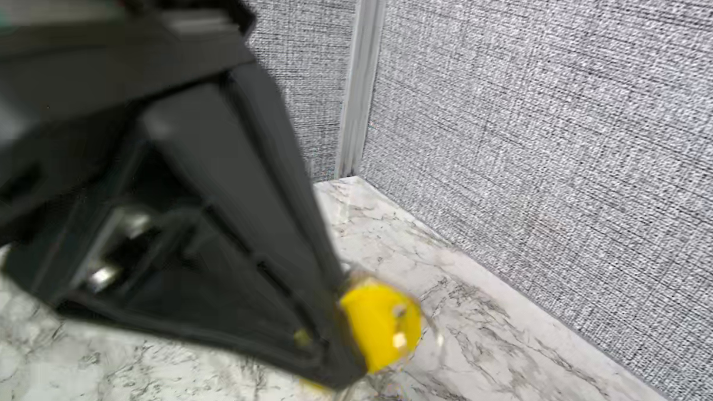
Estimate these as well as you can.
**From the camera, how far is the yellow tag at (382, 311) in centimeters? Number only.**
10.4

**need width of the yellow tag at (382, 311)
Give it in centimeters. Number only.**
1.9

